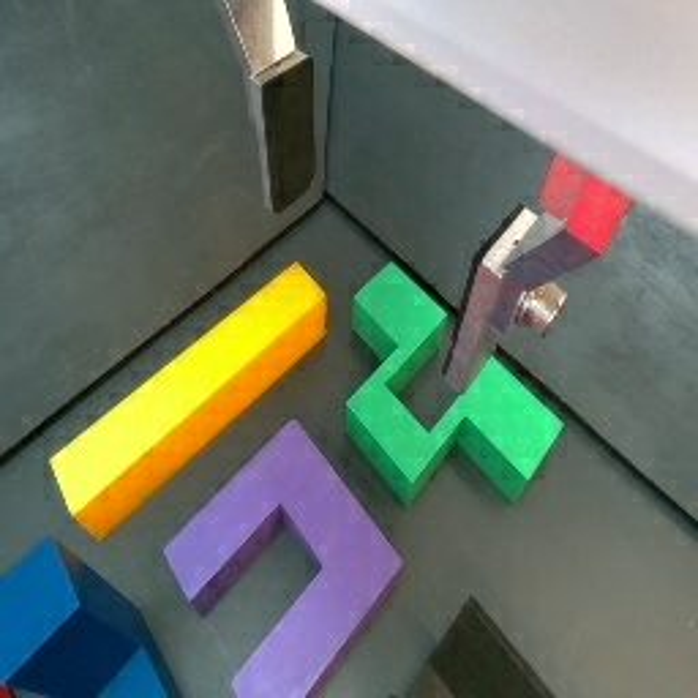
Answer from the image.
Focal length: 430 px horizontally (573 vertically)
(1) Please compute the straight-line distance between the green block @ (500,418) and the surface at (650,672). I need it in centimeters. Number only.
Solution: 13.5
(2) Distance of the green block @ (500,418) from the lens? I need it in centimeters. Number only.
Solution: 28.9
(3) What's the distance to the surface at (230,331) from the camera position? I need it in centimeters. Number only.
Solution: 31.4
(4) What is the Euclidean distance between the surface at (74,102) and the surface at (230,331)? I need it in centimeters. Number only.
Solution: 17.2
(5) Let me know the depth of the surface at (36,107). I need it in centimeters. Number only.
Solution: 30.1
